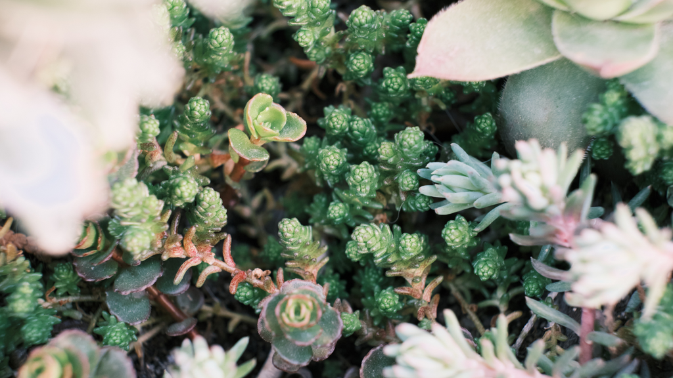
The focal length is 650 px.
does pixel column 623, row 234 sit closer to the lens than the thick succulent stem at column 585, row 333 does
=> yes
Estimate the distance that separates the thick succulent stem at column 585, row 333 and the succulent rosette at column 299, row 325. Roughly is fine.
=> roughly 8 cm
the depth at pixel column 405, row 256? Roughly is fine.
=> roughly 20 cm
What's the z-distance of the fleshy green leaf at column 604, row 43 from the camera? Roughly is fine.
=> roughly 18 cm
Tell me the distance from the viewpoint to the succulent rosette at column 299, row 325. Roughly is fine.
=> roughly 17 cm
Say the depth of pixel column 217, row 295. Roughly is fine.
=> roughly 25 cm
So how far away from us is pixel column 639, row 134 in this picture? Roughly is fine.
=> roughly 17 cm
